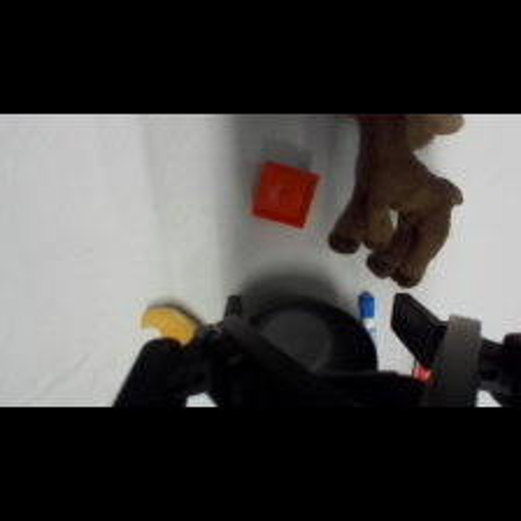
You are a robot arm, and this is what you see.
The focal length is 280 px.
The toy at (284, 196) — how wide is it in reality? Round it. 5 cm
